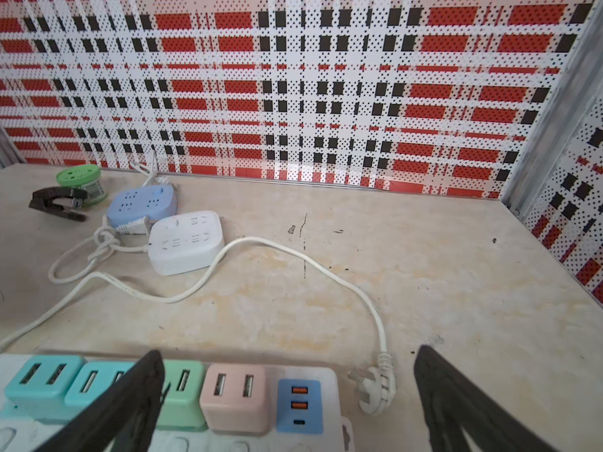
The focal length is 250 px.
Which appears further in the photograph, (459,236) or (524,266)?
(459,236)

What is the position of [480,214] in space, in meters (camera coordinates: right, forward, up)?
(0.311, 0.463, 0.019)

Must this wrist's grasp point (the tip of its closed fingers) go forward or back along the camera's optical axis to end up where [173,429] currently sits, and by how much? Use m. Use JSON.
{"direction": "forward", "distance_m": 0.084}

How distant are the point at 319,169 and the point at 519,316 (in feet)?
1.357

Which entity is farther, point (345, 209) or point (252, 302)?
point (345, 209)

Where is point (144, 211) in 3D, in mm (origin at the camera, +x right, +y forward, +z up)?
(-253, 393, 21)

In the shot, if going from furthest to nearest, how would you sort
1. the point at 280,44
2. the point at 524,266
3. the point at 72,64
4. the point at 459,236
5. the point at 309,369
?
the point at 72,64 > the point at 280,44 > the point at 459,236 > the point at 524,266 > the point at 309,369

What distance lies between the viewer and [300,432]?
185 mm

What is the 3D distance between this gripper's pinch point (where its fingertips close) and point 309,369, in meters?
0.146

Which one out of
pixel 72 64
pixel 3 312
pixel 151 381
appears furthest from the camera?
pixel 72 64

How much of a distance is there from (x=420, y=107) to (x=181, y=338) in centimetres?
52.5

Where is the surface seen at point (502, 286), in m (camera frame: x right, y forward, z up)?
(0.252, 0.336, -0.071)

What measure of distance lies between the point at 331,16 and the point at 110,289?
0.513 meters

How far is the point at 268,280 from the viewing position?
32.9 cm

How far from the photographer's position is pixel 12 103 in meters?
0.555

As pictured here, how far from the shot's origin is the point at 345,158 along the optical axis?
1.849 ft

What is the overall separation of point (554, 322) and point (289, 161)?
484 mm

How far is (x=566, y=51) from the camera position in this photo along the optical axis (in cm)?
41.1

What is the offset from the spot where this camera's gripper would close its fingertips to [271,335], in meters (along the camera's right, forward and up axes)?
(-0.025, 0.176, -0.061)

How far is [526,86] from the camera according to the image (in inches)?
17.44

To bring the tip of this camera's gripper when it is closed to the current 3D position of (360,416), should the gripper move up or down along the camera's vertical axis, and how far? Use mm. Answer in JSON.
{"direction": "down", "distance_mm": 103}

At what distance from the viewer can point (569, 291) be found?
0.333m

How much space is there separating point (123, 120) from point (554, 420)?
0.810m

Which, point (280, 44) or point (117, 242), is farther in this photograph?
point (280, 44)

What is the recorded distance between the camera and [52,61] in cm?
50.0

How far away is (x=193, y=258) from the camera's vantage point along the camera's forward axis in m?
0.328

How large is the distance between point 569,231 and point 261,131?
0.570 m
